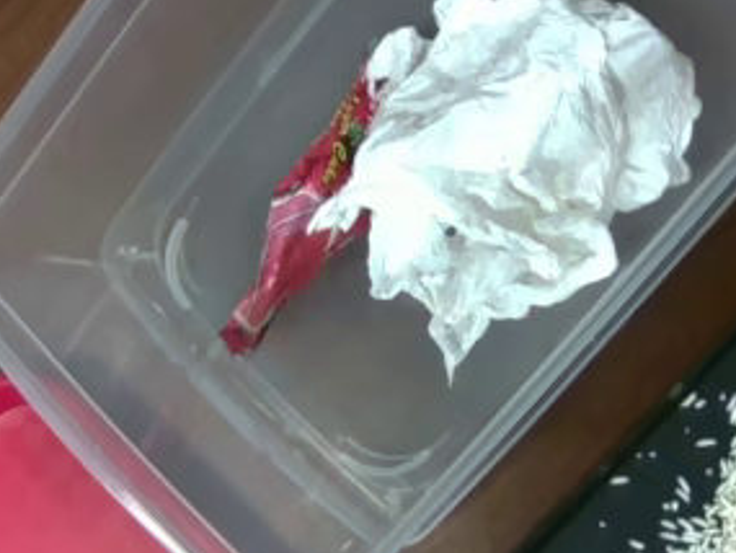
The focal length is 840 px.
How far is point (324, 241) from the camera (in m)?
0.328
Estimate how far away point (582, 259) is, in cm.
29.3
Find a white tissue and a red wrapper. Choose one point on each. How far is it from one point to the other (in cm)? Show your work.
White tissue: pixel (525, 143), depth: about 29.3 cm
Red wrapper: pixel (300, 251), depth: about 32.9 cm
Gap across the image: about 9.0 cm
Depth gap = 32.9 - 29.3 = 3.6 cm
Straight-line distance = sqrt(gap across the image^2 + depth gap^2) = sqrt(9.0^2 + 3.6^2) = 9.7 cm
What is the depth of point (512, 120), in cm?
29.2
